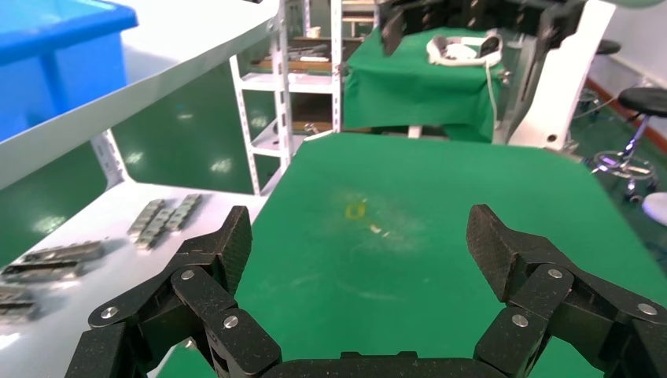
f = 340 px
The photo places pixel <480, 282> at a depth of 42.2 cm.
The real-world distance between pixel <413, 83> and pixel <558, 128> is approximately 86.3 cm.
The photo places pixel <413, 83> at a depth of 109.1 cm.
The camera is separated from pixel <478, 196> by 56.6 cm.
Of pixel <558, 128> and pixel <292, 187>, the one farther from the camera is pixel <558, 128>.
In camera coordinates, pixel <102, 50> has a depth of 24.4 cm.
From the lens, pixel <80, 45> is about 22.7 cm away.
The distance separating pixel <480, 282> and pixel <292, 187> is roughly 32.2 cm.
